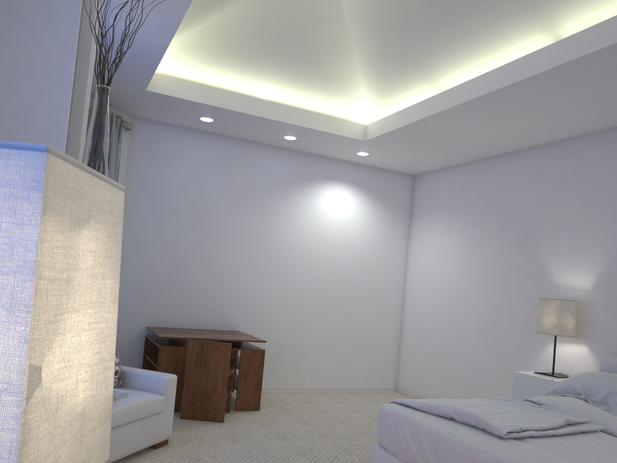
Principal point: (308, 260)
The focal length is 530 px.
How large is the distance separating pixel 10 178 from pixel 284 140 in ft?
16.2

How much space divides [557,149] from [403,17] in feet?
5.74

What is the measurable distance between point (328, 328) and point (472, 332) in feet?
4.89

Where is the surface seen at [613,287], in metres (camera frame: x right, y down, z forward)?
(2.22, 0.20, 3.89)

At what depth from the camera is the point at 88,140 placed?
108 cm

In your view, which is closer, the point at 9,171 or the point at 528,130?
the point at 9,171

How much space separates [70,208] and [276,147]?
202 inches

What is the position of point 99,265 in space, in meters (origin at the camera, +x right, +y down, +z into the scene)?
(-0.22, 0.01, 0.55)

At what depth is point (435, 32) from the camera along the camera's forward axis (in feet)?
12.2

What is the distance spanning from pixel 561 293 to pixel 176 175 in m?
3.53

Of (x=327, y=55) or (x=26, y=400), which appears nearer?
(x=26, y=400)

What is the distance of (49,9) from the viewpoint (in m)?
0.94

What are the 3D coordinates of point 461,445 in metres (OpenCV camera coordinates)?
(0.67, 0.81, 2.33)

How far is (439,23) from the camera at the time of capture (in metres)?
3.64

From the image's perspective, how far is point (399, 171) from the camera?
20.0ft

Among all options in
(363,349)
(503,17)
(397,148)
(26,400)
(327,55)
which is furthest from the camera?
(363,349)

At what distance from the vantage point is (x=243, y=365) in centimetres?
454

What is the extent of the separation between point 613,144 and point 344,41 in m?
2.21

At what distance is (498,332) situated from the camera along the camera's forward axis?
4.83m

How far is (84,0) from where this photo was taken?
120 centimetres

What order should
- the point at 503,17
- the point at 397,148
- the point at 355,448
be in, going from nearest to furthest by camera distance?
1. the point at 503,17
2. the point at 355,448
3. the point at 397,148

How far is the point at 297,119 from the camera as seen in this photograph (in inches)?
184

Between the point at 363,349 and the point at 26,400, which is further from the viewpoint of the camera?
the point at 363,349
